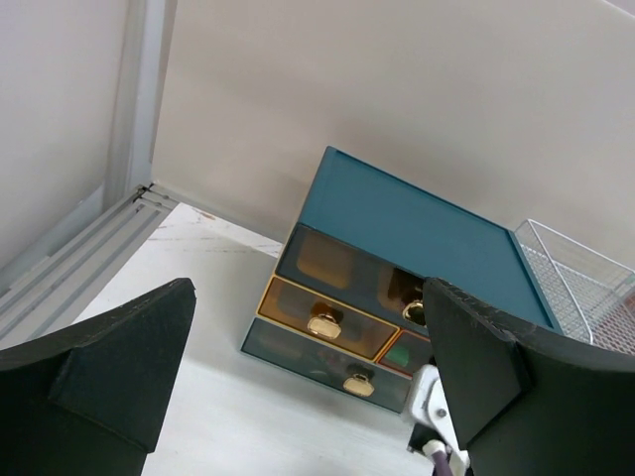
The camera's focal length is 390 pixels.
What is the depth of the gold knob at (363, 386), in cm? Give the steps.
Real span ≈ 3.8 cm
Edges: (347, 378), (373, 391)
Apparent span = √((373 − 347)² + (391 − 378)²) = 29 px
Distance = focal length × real span / apparent span = 390 × 3.8 / 29 = 51.1 cm
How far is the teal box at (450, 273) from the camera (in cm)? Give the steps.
Real span ≈ 31.7 cm
Edges: (302, 210), (554, 318)
Apparent span = √((554 − 302)² + (318 − 210)²) = 274 px
Distance = focal length × real span / apparent span = 390 × 31.7 / 274 = 45.1 cm
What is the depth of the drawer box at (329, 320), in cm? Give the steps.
Real span ≈ 15.7 cm
Edges: (265, 294), (385, 344)
Apparent span = √((385 − 265)² + (344 − 294)²) = 130 px
Distance = focal length × real span / apparent span = 390 × 15.7 / 130 = 47.1 cm
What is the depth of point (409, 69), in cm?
58.3
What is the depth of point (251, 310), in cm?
58.8
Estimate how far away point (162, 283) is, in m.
0.563
